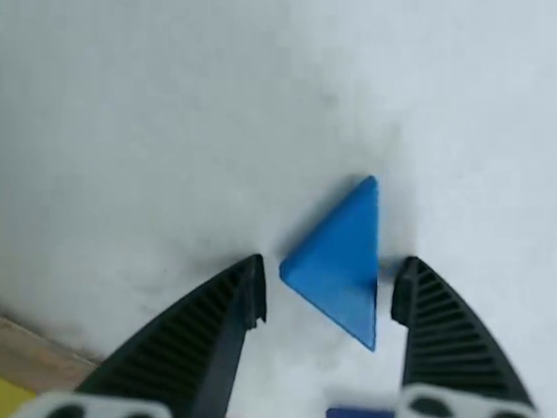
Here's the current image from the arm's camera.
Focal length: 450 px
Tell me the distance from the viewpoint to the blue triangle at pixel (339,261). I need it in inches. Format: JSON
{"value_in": 4.9}

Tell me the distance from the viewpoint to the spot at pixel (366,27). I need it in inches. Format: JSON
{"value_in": 4.4}

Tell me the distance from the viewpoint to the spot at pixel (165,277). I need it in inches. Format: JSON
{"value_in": 5.2}

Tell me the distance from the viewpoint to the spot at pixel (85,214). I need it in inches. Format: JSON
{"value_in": 4.9}

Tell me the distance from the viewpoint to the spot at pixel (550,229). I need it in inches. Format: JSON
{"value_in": 5.2}

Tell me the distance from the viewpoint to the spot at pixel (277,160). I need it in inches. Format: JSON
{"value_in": 4.8}

